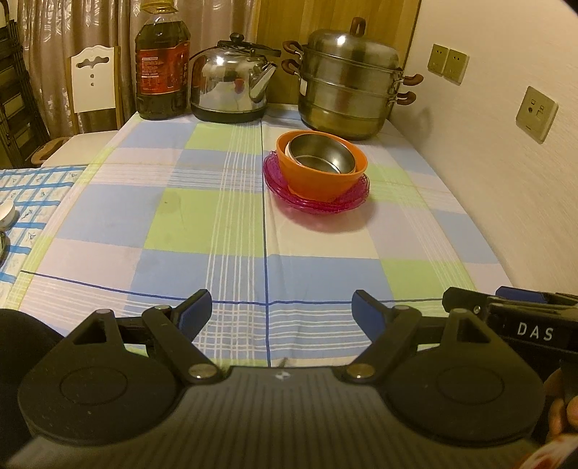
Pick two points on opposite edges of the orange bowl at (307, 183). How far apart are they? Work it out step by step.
True size ≈ 12.8 cm
Edge pixels: (278, 159), (362, 174)
Size in the image = √((362 - 278)² + (174 - 159)²) = 85 px
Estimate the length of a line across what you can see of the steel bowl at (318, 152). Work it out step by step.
True size ≈ 11.6 cm
Edge pixels: (288, 144), (355, 161)
Size in the image = √((355 - 288)² + (161 - 144)²) = 69 px
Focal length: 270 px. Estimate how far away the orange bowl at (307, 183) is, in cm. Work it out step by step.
Distance from the camera = focal length · true size / size in the image = 270 · 12.8 / 85 = 40.7 cm
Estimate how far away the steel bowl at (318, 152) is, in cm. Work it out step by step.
Distance from the camera = focal length · true size / size in the image = 270 · 11.6 / 69 = 45.4 cm
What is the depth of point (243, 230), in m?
0.408
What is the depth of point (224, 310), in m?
0.306
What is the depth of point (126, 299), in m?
0.289
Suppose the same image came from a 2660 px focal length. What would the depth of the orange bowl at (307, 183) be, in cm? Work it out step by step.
Distance from the camera = focal length · true size / size in the image = 2660 · 12.8 / 85 = 400.6 cm
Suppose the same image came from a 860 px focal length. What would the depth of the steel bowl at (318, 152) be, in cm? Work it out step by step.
Distance from the camera = focal length · true size / size in the image = 860 · 11.6 / 69 = 144.6 cm
